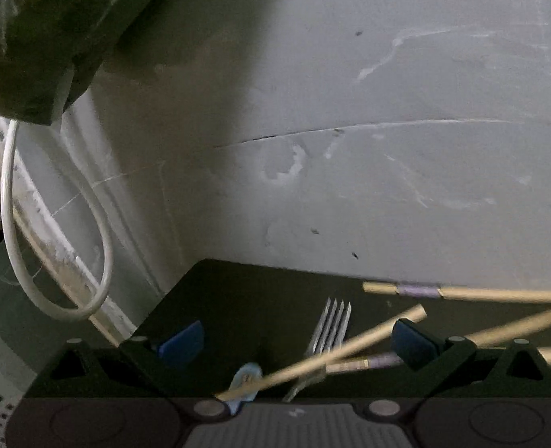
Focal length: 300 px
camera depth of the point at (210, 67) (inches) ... 8.5
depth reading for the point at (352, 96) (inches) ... 7.0
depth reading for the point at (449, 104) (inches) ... 5.8
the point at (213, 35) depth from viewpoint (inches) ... 7.7
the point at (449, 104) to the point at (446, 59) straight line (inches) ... 1.1
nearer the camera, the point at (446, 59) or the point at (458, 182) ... point at (446, 59)
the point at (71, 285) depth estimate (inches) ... 18.0
